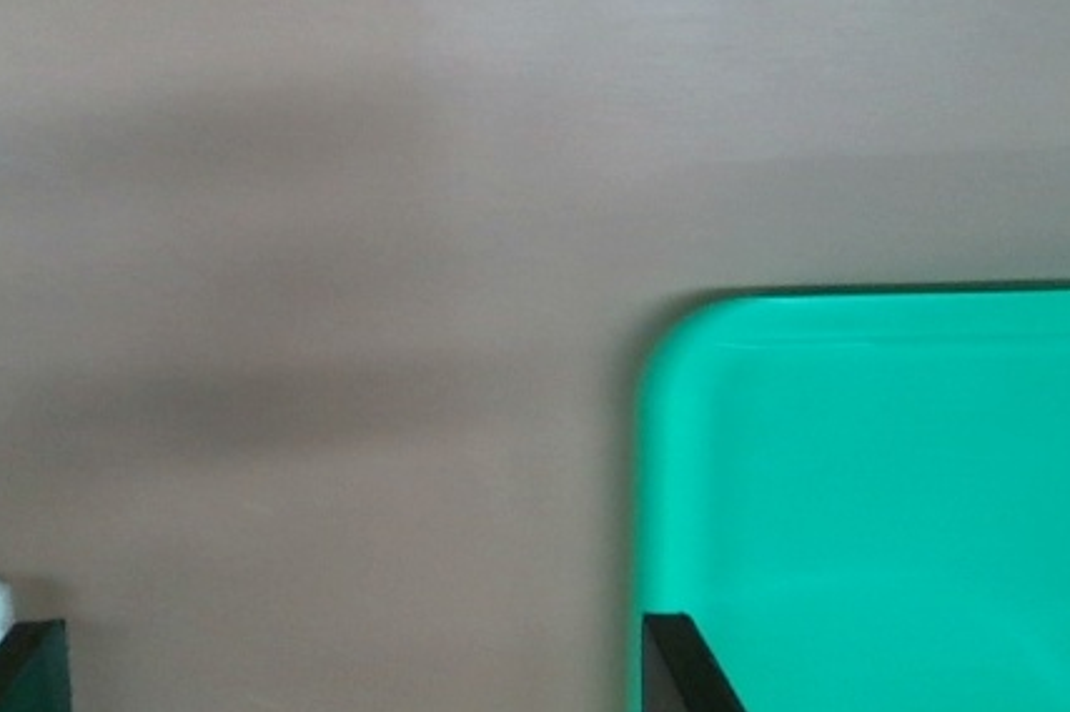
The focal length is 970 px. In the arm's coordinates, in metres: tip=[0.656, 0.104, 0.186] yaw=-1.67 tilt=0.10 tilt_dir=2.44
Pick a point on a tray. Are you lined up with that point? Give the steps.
Tray: at (966, 525)
Going straight down, the gripper lands at: (414, 342)
Error right in the image ≈ 0.204 m
Error up in the image ≈ -0.070 m
Image right, in the arm's axes = (cos(yaw), sin(yaw)) = (cos(-1.67), sin(-1.67)) = (-0.099, -0.995)
Image up, in the arm's axes = (-sin(yaw), cos(yaw)) = (0.995, -0.099)
Move = error right × image right + error up × image up = 0.204 × (-0.099, -0.995) + (-0.070) × (0.995, -0.099) = (-0.090, -0.196) m
Target = tip + move = (0.656, 0.104) + (-0.090, -0.196) = (0.566, -0.092) m
Distance to move = √((-0.090)² + (-0.196)²) = 0.216 m
Lined up (within 0.02 m)? 0.216 ≥ 0.02, so no
